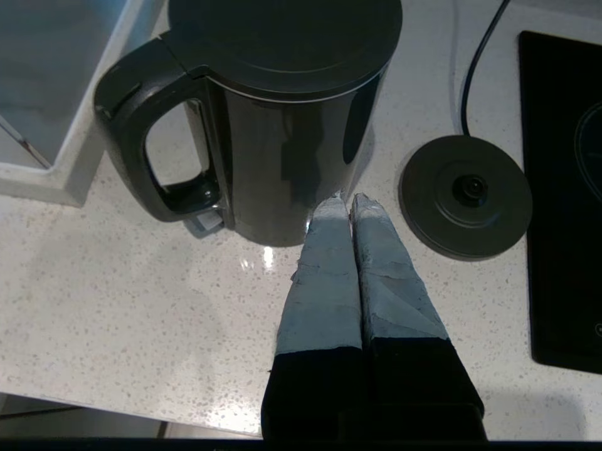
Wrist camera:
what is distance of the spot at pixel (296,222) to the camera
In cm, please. Maybe 36.5 cm.
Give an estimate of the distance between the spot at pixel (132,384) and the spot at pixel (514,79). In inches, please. Straight line: 22.0 in.
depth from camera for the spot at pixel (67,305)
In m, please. 0.377 m or so.
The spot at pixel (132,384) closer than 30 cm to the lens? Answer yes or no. No
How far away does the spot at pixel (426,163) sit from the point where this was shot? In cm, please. 43.6 cm.
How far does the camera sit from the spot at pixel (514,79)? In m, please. Estimated at 0.512 m.
